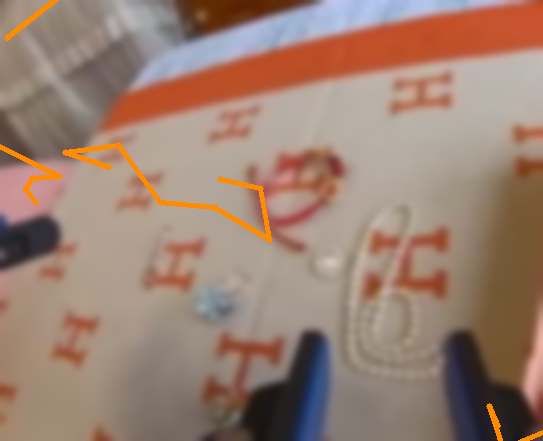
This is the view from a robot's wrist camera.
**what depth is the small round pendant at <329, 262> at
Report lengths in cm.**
28.5

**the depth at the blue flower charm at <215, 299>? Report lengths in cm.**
29.8

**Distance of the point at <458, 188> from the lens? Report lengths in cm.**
27.2

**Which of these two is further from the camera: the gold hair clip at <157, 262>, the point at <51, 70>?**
point at <51, 70>

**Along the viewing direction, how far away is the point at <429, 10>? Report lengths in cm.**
42.3

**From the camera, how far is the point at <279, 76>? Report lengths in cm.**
45.9

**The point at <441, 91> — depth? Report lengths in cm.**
33.4

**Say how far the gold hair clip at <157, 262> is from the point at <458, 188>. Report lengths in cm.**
22.5

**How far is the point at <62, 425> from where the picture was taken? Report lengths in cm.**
31.5

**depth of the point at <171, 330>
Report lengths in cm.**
31.6

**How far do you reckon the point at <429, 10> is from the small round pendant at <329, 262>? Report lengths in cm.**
28.8

